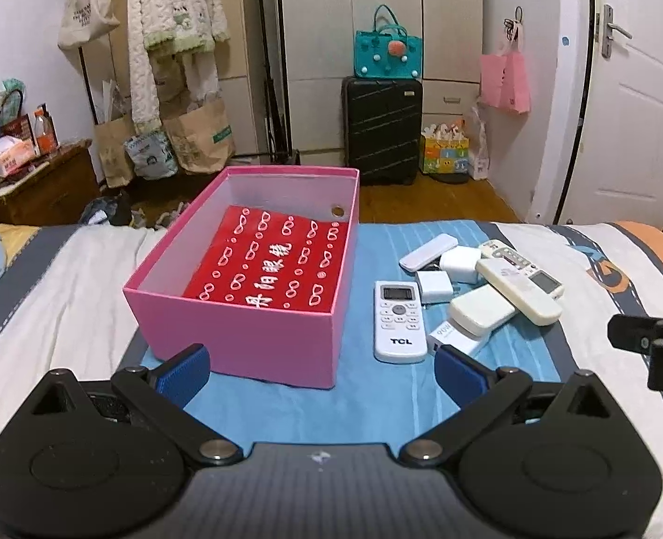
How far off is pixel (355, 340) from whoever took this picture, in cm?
The distance between the lens and pixel (355, 340) is 38 cm.
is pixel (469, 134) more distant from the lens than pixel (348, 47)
Yes.
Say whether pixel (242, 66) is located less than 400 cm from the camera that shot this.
Yes.
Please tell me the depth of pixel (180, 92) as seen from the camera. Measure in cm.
From the viewpoint of this photo, pixel (180, 92) is 146 cm away.
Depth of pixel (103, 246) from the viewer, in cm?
The distance from the camera to pixel (103, 246) comes out to 55 cm.
